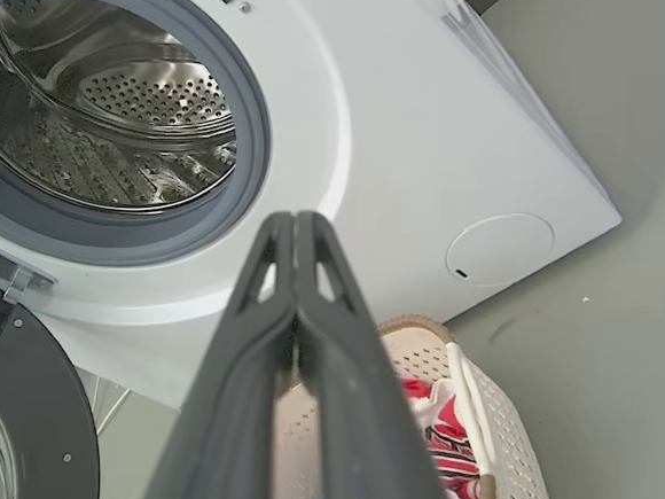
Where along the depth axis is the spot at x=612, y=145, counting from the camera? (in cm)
70.2 centimetres.
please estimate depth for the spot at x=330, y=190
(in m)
0.556 metres.
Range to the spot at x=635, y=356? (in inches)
22.4 inches.
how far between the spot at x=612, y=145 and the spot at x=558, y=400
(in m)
0.317 metres.
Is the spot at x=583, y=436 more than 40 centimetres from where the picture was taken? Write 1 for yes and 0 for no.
1
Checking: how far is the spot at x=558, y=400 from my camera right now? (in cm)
60.2 centimetres.
